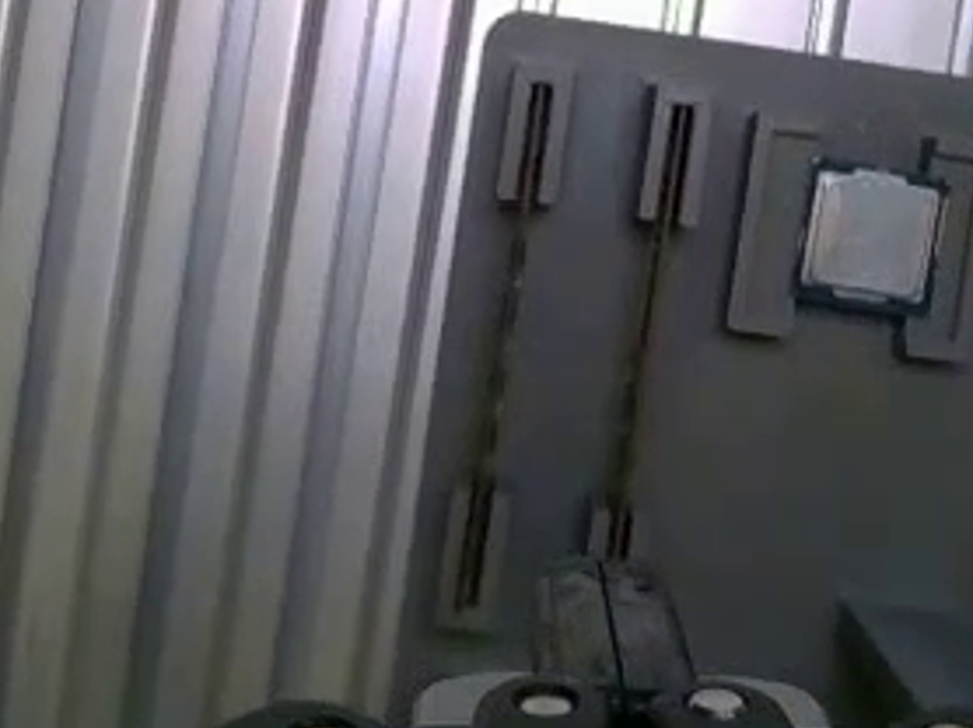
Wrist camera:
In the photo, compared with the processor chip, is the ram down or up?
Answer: down
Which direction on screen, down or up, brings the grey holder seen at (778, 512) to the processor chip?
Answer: up
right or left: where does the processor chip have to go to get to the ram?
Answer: left
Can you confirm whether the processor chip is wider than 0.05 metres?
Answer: no
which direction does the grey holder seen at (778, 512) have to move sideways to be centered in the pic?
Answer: left
